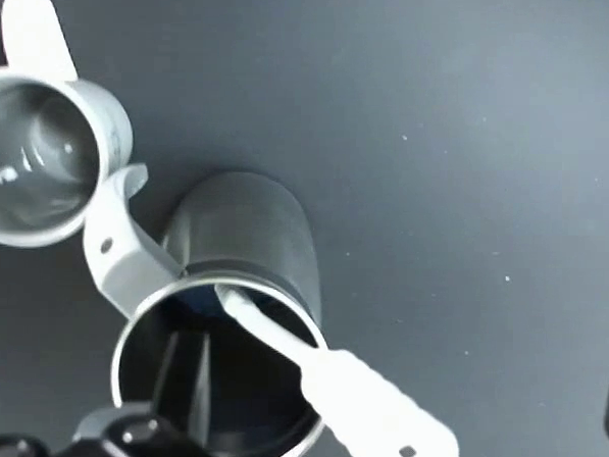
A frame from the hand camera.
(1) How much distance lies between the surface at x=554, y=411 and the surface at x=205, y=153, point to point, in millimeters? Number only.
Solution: 312
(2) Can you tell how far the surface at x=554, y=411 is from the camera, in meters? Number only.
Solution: 0.546
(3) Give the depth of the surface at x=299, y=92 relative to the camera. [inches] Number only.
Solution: 19.1
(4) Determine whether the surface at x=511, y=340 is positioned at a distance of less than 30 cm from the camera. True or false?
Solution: false
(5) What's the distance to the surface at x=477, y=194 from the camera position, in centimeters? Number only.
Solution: 50.6
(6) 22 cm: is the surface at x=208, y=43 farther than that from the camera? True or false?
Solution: true
